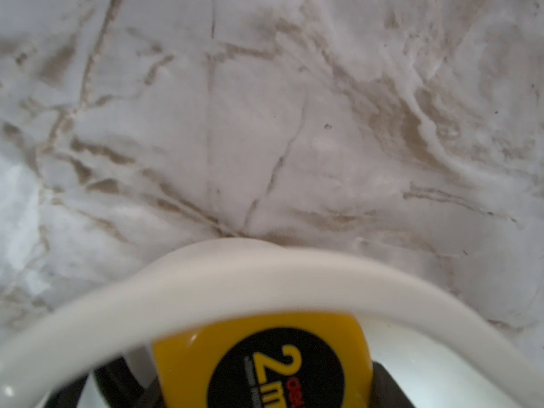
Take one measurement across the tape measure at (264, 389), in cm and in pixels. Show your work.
True size ≈ 5.3 cm
Edges: (162, 389), (370, 389)
Size in pixels = 370 - 162 = 208 px
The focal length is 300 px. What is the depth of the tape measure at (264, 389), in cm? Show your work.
Depth = focal length · true size / size in pixels = 300 · 5.3 / 208 = 7.6 cm
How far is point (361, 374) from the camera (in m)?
0.079
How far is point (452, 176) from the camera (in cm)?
11.2
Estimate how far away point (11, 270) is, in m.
0.085
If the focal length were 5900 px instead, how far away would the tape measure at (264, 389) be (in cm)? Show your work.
Depth = focal length · true size / size in pixels = 5900 · 5.3 / 208 = 150.3 cm
